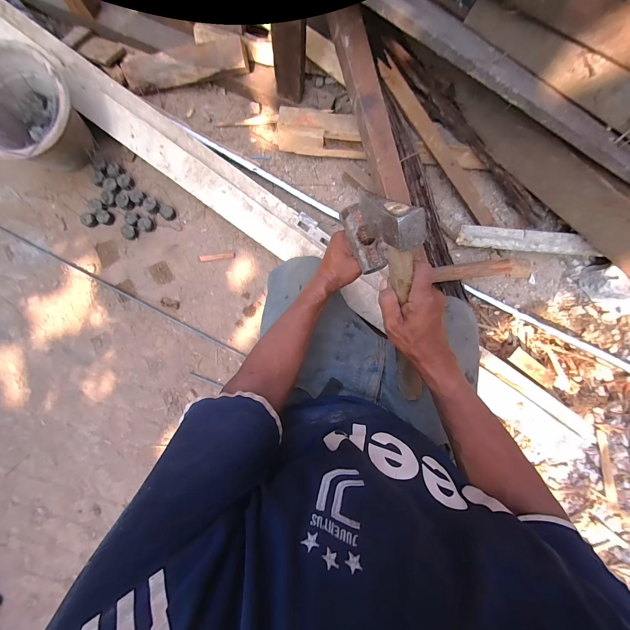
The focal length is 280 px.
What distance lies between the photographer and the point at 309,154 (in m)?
0.757

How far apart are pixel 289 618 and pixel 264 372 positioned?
25.5 cm

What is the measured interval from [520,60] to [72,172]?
1084 mm

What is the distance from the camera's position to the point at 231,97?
2.551 ft

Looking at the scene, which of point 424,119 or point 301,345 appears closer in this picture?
point 301,345

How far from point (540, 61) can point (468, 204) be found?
0.287 metres

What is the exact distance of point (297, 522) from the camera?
6.81 inches

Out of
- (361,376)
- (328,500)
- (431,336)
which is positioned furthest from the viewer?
(361,376)

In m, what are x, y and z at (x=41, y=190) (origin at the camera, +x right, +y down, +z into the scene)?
(-0.713, -0.324, 0.737)

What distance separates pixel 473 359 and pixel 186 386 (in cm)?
68.7

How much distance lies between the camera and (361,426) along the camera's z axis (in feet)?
1.132

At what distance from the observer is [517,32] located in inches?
21.48

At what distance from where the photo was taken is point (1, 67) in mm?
613

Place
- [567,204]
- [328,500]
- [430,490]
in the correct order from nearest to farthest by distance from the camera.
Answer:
[328,500]
[430,490]
[567,204]

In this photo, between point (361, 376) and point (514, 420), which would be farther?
point (514, 420)

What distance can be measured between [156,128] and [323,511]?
871 millimetres

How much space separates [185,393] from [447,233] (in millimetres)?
842

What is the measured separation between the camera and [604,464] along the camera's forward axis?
0.772 metres

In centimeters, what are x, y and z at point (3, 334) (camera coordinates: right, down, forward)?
(-80.1, 5.0, 72.6)

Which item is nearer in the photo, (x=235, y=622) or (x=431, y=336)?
(x=235, y=622)

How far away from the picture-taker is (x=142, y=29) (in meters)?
0.723

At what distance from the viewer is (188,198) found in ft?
2.516

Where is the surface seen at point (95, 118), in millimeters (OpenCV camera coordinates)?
(-548, -489, 703)
